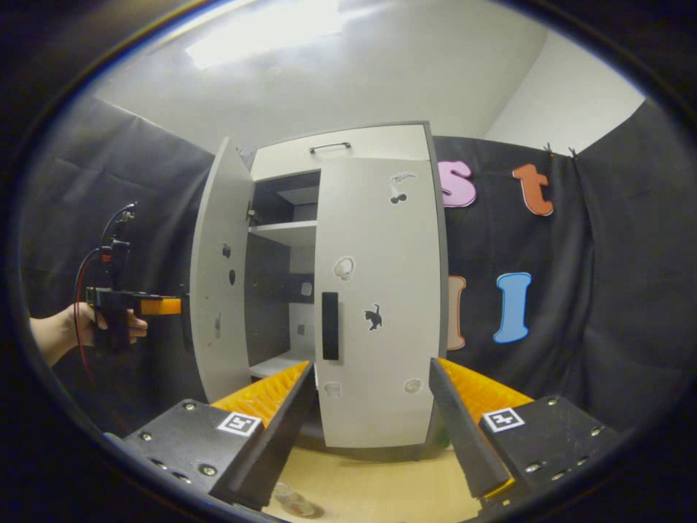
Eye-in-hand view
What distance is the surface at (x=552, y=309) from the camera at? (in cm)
about 68.0 cm
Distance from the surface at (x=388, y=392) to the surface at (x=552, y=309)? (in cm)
about 81.1 cm
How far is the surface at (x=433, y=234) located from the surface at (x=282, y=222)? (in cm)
about 53.3 cm
